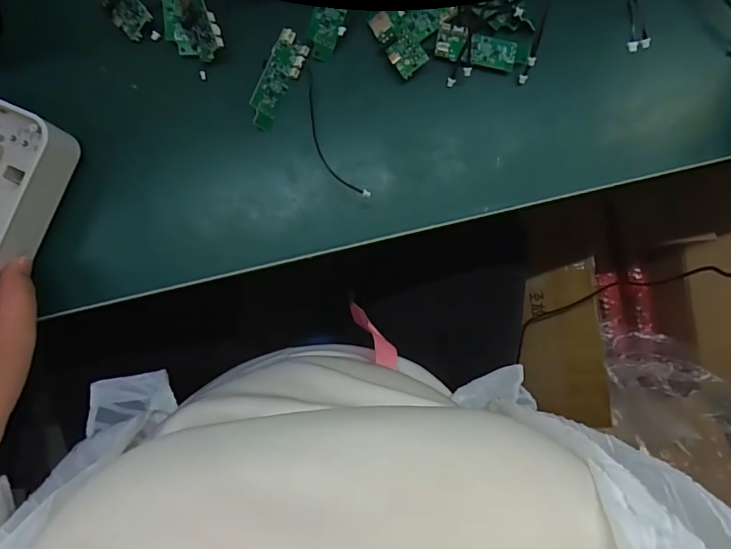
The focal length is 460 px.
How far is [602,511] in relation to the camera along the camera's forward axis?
210 millimetres

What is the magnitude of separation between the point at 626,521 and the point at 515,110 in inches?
11.05

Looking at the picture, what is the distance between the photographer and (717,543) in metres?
0.23

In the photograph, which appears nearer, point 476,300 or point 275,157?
point 275,157

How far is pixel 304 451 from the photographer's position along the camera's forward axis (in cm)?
23.5

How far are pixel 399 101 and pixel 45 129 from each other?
0.24 meters

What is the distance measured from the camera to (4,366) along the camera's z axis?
0.914ft

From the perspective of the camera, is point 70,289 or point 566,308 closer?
point 70,289

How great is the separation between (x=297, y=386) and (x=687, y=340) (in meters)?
0.71

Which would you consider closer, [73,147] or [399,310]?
[73,147]

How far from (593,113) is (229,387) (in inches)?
14.14

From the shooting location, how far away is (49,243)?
337 mm

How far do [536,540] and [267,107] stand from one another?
1.025 ft

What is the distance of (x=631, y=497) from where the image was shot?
0.747 ft

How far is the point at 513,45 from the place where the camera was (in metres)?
0.35

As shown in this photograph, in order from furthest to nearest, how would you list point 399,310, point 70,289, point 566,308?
point 566,308, point 399,310, point 70,289

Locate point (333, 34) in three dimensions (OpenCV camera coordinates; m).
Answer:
(-0.024, -0.176, 0.337)

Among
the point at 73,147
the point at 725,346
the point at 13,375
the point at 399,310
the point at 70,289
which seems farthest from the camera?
the point at 725,346

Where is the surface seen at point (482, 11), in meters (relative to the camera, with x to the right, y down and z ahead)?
(0.087, -0.196, 0.342)

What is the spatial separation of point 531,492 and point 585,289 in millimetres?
471

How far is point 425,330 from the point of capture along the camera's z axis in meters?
0.54

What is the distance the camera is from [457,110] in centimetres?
35.2

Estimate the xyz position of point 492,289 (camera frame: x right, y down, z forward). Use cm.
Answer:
(15.8, 1.8, 57.1)
